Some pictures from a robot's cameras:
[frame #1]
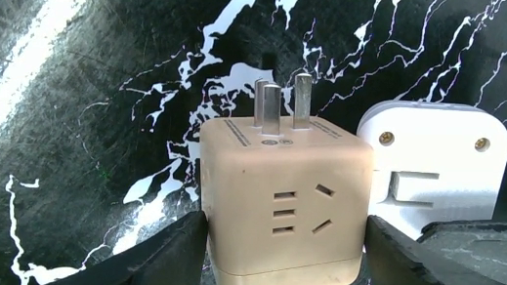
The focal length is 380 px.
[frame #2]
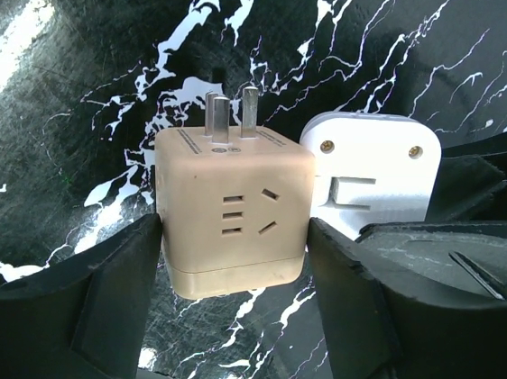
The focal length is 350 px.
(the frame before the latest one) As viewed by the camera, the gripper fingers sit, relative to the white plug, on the left.
